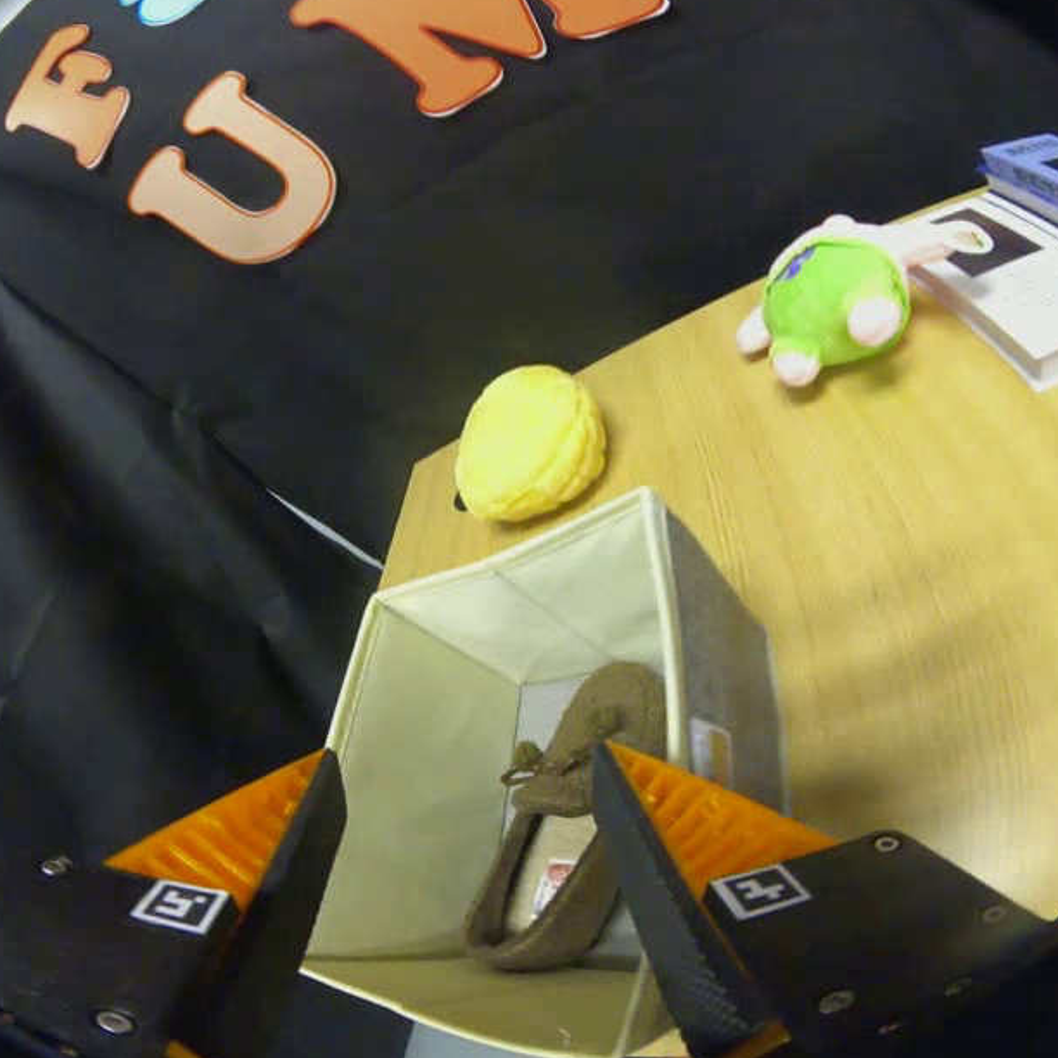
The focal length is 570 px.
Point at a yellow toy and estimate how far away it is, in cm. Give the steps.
Pixel: (529, 443)
Opposite edges: (457, 444), (607, 444)
Size in the image = 607 - 457 = 150 px
Physical size ≈ 14.1 cm
Depth = focal length * physical size / size in the image = 570 * 14.1 / 150 = 53.6 cm
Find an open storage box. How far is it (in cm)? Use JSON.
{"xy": [446, 690], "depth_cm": 36.0}
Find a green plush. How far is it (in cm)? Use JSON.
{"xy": [835, 301], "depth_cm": 31.2}
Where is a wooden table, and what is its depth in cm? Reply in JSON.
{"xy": [929, 569], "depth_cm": 25.9}
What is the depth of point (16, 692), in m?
0.589
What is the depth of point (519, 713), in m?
0.403
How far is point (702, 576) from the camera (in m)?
0.235
